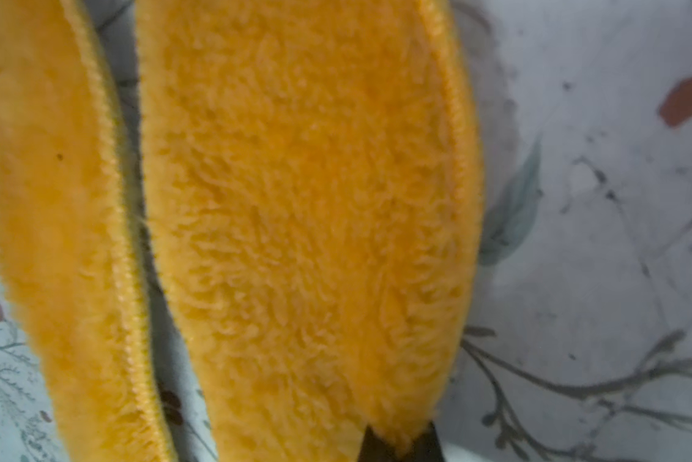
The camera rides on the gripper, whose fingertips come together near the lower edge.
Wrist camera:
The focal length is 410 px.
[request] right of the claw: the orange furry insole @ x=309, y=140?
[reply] nope
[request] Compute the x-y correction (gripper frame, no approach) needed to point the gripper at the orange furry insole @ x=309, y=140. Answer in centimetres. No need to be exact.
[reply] 2 cm left; 6 cm up
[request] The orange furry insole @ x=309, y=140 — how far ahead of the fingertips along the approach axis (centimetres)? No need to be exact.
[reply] 2 cm
